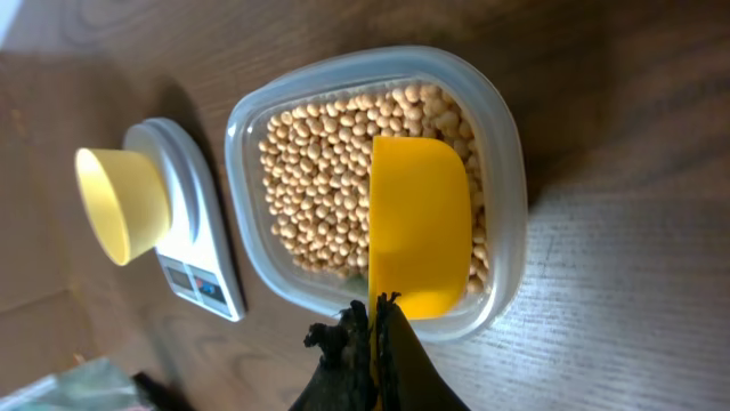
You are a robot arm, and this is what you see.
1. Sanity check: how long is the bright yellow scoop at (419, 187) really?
It's 6.0 cm long.
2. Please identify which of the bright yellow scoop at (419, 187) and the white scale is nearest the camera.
It looks like the bright yellow scoop is nearer.
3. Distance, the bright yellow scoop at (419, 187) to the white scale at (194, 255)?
I'd say 34.8 cm.
